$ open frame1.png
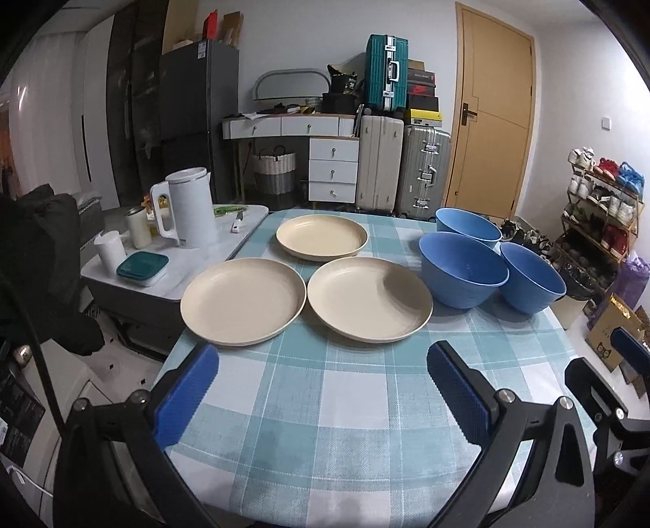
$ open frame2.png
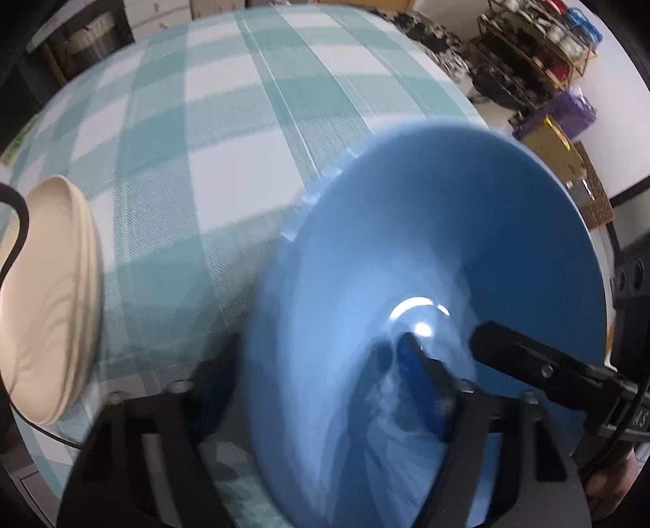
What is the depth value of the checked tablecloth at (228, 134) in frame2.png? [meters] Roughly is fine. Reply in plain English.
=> About 0.17 m.
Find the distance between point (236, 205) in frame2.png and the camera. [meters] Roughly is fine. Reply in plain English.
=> Around 0.16 m.
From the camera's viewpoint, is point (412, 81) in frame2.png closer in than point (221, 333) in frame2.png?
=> No
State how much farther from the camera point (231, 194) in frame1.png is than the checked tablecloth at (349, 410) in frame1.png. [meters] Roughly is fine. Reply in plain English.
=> Roughly 1.80 m farther from the camera.
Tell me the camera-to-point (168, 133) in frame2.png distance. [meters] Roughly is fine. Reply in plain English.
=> It's roughly 0.16 m from the lens.
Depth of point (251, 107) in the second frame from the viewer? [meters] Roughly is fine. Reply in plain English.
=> It's roughly 0.18 m from the lens.
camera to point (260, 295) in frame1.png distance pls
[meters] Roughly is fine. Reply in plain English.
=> It's 0.39 m away.
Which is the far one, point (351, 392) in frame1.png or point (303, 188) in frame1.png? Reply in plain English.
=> I'd go with point (303, 188) in frame1.png.
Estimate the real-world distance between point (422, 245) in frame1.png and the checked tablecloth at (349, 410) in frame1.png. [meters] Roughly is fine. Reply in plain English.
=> Around 0.29 m.
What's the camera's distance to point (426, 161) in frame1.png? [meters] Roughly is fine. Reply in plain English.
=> Maybe 1.51 m.
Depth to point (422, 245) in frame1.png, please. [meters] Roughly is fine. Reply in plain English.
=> The camera is 0.40 m from point (422, 245) in frame1.png.
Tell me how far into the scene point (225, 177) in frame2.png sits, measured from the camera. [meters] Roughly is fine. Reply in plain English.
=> The depth is 0.16 m.
